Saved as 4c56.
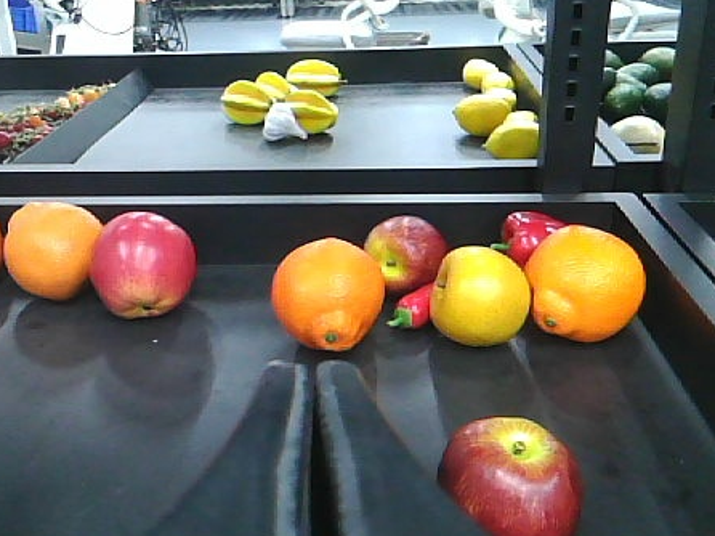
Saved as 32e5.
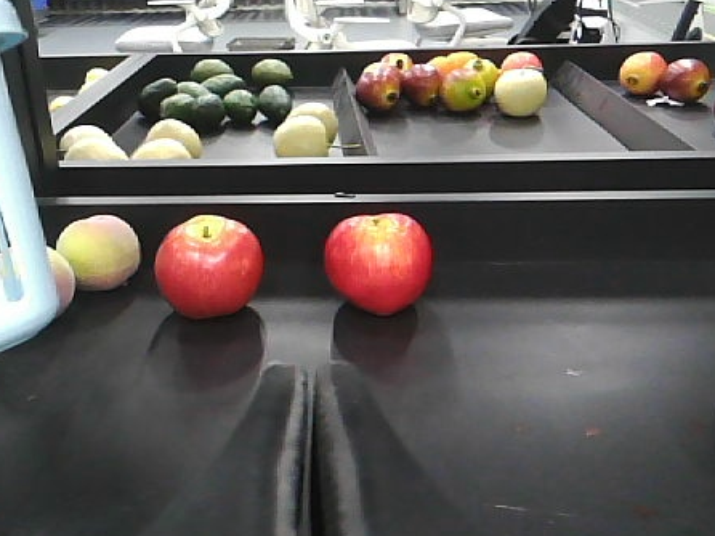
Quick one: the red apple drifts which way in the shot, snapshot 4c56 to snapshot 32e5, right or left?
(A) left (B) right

(B) right

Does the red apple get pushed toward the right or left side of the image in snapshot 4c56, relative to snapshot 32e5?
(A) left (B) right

(A) left

